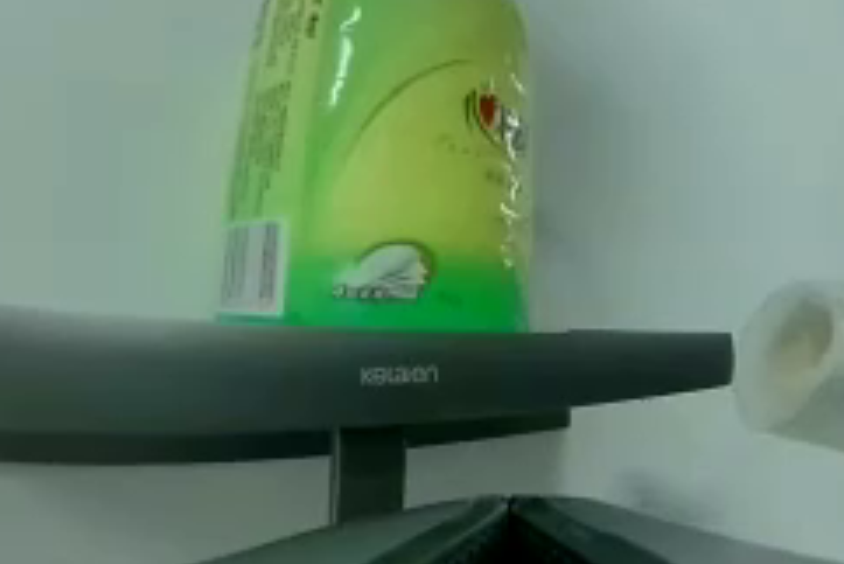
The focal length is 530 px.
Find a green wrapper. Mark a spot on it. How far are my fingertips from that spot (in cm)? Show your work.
Where the fingertips would meet: pixel (537, 482), depth ≈ 11.0 cm
Green wrapper: pixel (383, 148), depth ≈ 12.3 cm
Forward = object depth - fingertip depth = 12.3 - 11.0 = 1.3 cm
Right of the fingertips ≈ -3.6 cm
Down from the fingertips ≈ -7.5 cm
Total distance = sqrt(forward^2 + right^2 + down^2) = sqrt(1.3^2 + (-3.6)^2 + (-7.5)^2) = 8.4 cm
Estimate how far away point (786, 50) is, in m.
0.484
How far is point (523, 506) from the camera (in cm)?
10.3
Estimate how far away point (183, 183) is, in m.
0.167
